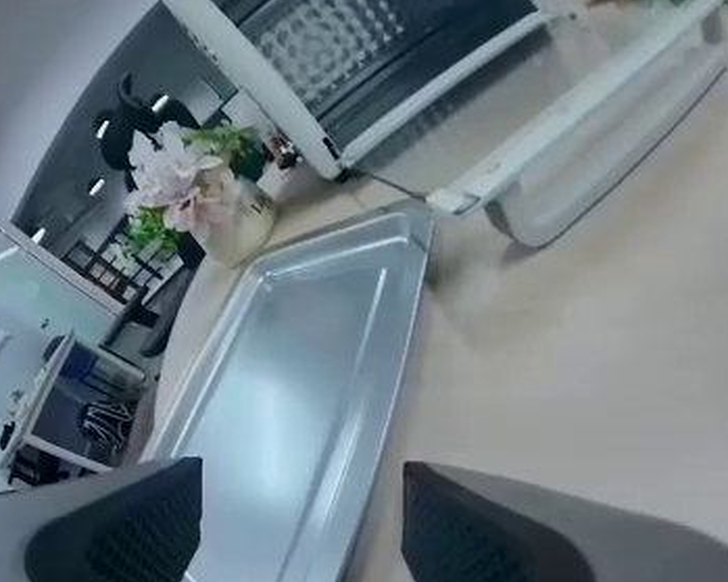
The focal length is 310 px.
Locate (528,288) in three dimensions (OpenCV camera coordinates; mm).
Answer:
(82, -2, 153)

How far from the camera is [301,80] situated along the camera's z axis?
464 millimetres

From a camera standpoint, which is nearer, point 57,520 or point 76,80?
point 57,520

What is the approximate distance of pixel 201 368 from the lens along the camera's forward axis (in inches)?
10.48

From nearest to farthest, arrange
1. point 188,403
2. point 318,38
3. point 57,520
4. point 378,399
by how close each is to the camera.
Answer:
point 57,520, point 378,399, point 188,403, point 318,38

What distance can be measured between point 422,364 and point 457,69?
1.044ft

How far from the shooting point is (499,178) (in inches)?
5.33

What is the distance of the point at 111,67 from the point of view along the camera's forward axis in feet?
7.04

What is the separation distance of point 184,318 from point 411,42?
565mm

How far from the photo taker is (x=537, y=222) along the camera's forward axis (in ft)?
0.49

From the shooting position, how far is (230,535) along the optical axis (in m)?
0.15

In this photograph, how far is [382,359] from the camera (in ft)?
0.58

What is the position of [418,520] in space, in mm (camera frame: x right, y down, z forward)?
(17, 61, 74)

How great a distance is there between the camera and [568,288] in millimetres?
141

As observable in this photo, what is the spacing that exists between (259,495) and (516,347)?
161 mm

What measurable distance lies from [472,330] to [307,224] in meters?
0.24

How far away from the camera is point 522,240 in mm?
154

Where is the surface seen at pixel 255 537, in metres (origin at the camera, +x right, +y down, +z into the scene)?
(-0.055, 0.138, 0.139)

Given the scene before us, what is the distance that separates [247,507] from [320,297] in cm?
16.0

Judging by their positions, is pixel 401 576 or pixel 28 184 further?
pixel 28 184

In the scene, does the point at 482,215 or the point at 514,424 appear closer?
the point at 514,424

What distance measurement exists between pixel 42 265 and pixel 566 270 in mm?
4510

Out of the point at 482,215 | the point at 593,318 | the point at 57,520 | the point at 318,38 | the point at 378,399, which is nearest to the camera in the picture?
the point at 57,520
